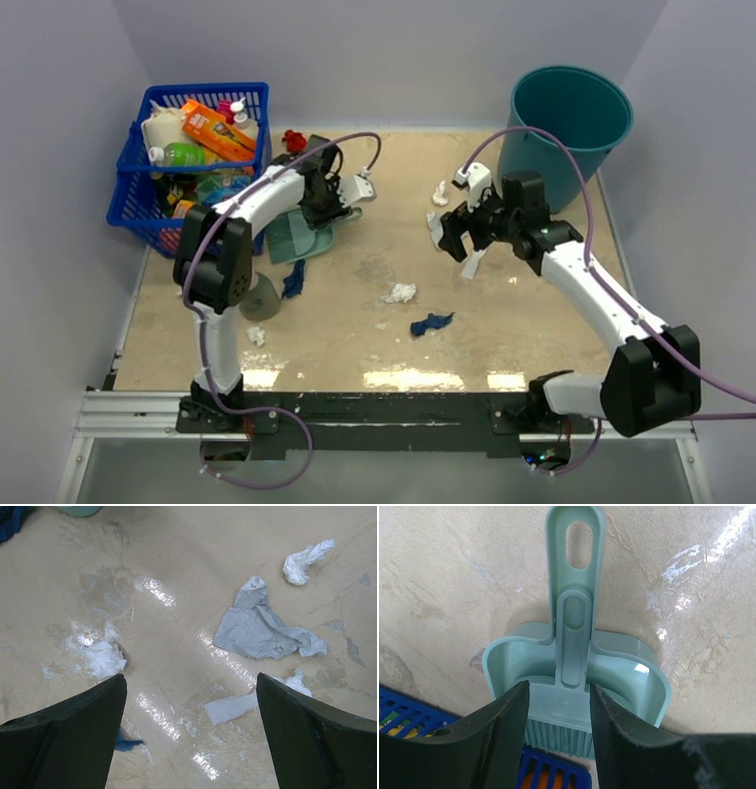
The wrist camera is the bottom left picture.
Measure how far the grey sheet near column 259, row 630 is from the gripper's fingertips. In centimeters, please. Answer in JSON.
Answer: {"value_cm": 17.2}
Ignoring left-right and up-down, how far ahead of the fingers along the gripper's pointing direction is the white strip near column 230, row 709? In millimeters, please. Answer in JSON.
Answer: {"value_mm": 46}
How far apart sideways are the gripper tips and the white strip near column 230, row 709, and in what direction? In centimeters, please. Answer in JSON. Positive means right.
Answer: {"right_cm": 4.7}
